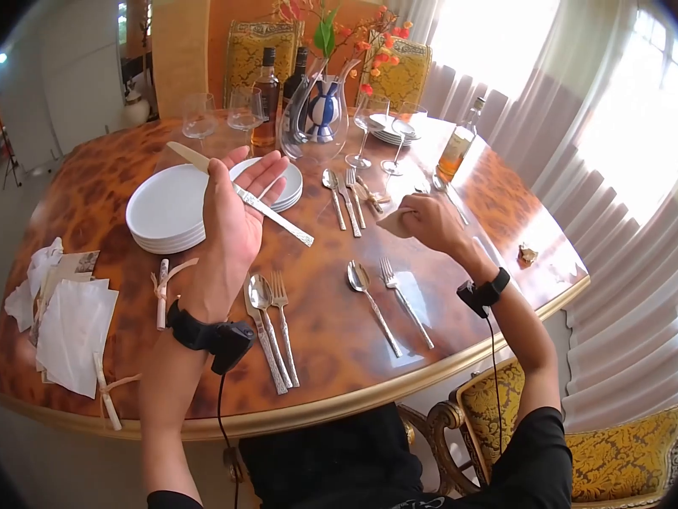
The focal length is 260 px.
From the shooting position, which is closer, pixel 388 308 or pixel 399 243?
pixel 388 308

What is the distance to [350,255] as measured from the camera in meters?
0.521

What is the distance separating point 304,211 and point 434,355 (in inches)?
16.00

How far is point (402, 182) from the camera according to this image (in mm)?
714

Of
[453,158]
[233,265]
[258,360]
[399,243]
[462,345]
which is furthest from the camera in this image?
[453,158]

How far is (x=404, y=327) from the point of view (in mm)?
440

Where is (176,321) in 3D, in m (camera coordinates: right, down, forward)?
(-0.167, 0.068, 0.224)

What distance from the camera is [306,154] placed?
0.737 metres

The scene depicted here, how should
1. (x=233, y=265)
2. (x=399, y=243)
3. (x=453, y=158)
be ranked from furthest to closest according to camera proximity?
(x=453, y=158) → (x=399, y=243) → (x=233, y=265)

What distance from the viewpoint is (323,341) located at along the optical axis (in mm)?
404

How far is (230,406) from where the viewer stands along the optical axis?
1.007ft

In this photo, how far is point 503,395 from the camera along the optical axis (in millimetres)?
626

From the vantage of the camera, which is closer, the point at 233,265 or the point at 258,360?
the point at 233,265

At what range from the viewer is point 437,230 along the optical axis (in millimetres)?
376

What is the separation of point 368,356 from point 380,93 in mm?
1548

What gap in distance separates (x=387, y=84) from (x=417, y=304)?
147.8 cm

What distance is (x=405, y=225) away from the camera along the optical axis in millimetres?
419

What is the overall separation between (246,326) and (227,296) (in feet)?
0.125

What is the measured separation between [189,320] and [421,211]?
0.350 meters

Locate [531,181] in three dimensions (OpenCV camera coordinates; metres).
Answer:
(1.958, -0.749, 2.053)

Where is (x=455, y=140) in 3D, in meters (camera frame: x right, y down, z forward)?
(0.371, -0.365, 0.714)

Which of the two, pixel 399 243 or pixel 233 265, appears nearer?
pixel 233 265

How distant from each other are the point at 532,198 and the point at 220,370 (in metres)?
1.237
